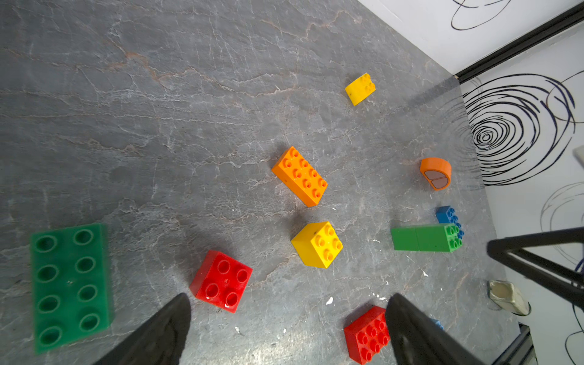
<question>Along the approach direction, how far is the green plate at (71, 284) past the fingertips? [centimetres] Just the number.</question>
<answer>2.1</answer>
<question>how much distance between gripper fingers and the orange brick at (300, 175)
[centimetres] Just the number.</question>
<answer>14.7</answer>
<question>Does the hand's line of travel pass the yellow cube at a distance of 2.9 cm or less? (Y/N)</question>
<answer>N</answer>
<question>Along the line the hand is pointing, how far ahead of the fingertips does the small red brick at (220, 281) lie? [centimetres] Just the number.</question>
<answer>4.0</answer>
<question>Find the left/right offset of the green plate relative to the tips of the gripper. [centimetres] Just the number. Positive means right.</question>
<answer>-13.1</answer>
<question>How far left/right must the TCP travel to sit in line with the small red brick at (220, 281)? [centimetres] Just the number. Use signs: + is right.</question>
<answer>-5.0</answer>
